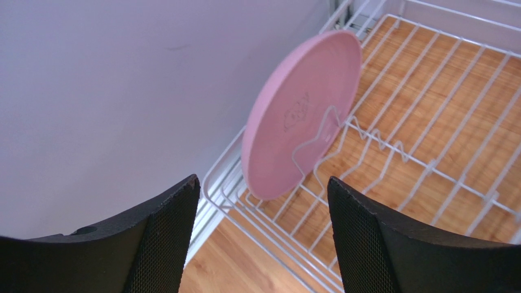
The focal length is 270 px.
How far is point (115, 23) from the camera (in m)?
0.226
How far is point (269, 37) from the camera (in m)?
0.371
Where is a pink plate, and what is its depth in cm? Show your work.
Position in the image: (311, 82)
Edge pixels: (246, 181), (354, 34)
Apparent size = sqrt((354 - 246)^2 + (181 - 34)^2) = 182 px
Real size: about 17.7 cm
Depth = focal length * real size / apparent size = 270 * 17.7 / 182 = 26.3 cm
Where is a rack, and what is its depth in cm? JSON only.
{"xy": [424, 151], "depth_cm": 34.8}
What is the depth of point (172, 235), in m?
0.106
